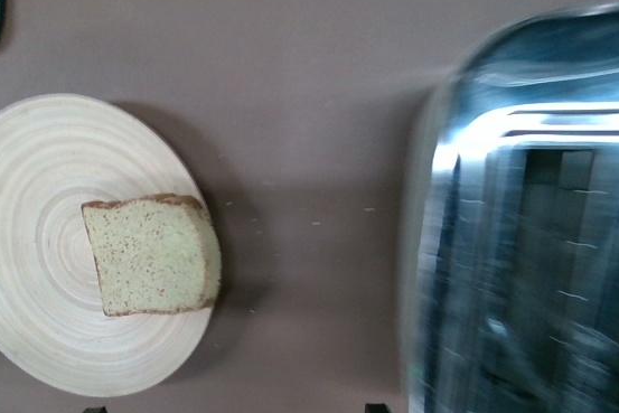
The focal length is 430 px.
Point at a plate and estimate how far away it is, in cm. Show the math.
Location: (55, 152)
Edge pixels: (65, 94), (86, 394)
Apparent span = sqrt((86 - 65)^2 + (394 - 94)^2) = 301 px
Actual span: about 30.6 cm
Depth = focal length * actual span / apparent span = 430 * 30.6 / 301 = 43.7 cm
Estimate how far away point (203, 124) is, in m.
0.41
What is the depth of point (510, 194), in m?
0.20
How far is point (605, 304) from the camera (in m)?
0.20
